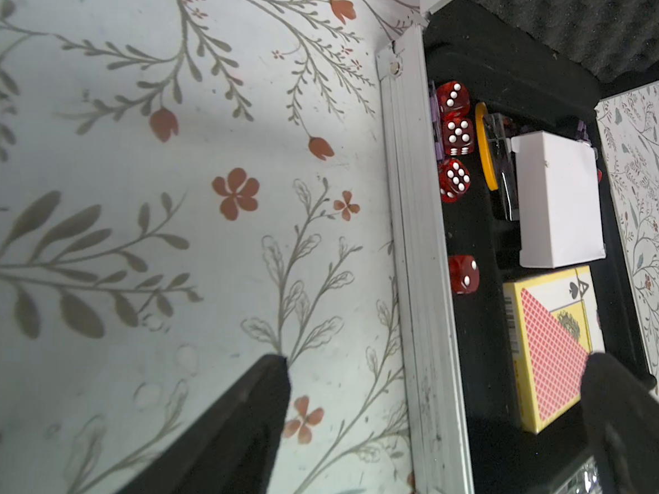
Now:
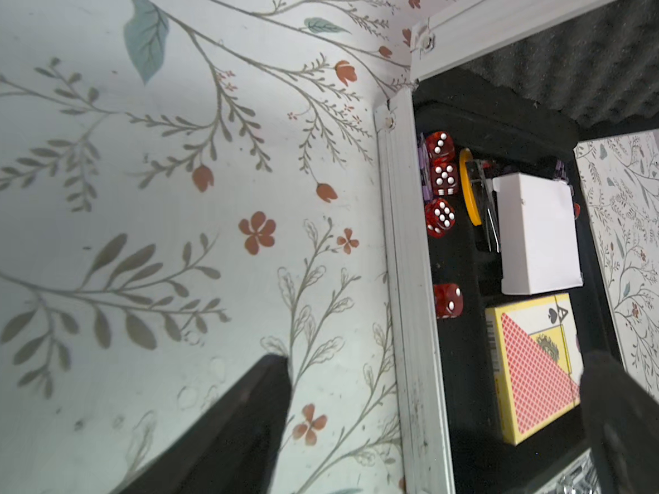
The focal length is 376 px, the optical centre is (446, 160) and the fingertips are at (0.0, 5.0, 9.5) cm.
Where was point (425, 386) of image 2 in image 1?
[439, 373]
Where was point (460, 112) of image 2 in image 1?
[477, 59]
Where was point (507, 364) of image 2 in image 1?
[527, 344]
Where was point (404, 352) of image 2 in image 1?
[413, 333]
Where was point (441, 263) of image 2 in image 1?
[454, 232]
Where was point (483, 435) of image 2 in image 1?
[501, 423]
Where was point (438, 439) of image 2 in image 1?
[454, 434]
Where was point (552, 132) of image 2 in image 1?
[573, 89]
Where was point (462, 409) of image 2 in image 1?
[477, 395]
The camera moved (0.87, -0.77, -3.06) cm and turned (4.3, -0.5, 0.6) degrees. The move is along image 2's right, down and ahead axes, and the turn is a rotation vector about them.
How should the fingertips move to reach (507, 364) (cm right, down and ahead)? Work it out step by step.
In image 1: (527, 344)
Lens distortion: small
With the camera's turn undone = (527, 344) rotated by (-4.3, 0.5, -0.6) degrees = (536, 380)
Shift in x = 536 − 507 = 29 px
Pixels from centre = 536 − 446 = 90 px
Depth = (focal length × move right − pixels from centre × move ahead) ÷ shift = (376 × 0.87 − 90 × (-3.06)) ÷ 29 = (327.12 − (-275.4)) ÷ 29 = 602.52 ÷ 29 = 20.8 cm
Right of the camera ≈ 3.4 cm
Down from the camera ≈ 10.6 cm
Offset = (right, down, depth) − fingertips = (3.4, 10.6, 20.8) − (0.0, 5.0, 9.5) = (3.4, 5.6, 11.3) cm
Would the fingertips close on that exact spot? no
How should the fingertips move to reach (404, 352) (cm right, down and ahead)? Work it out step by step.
In image 1: (413, 333)
Lens distortion: small, but non-square pixels can throw off triangulation
Depth ≈ 18.6 cm
Right of the camera ≈ -2.1 cm
Down from the camera ≈ 8.9 cm
Offset = (right, down, depth) − fingertips = (-2.1, 8.9, 18.6) − (0.0, 5.0, 9.5) = (-2.1, 3.9, 9.1) cm
Would the fingertips close on that exact spot? no
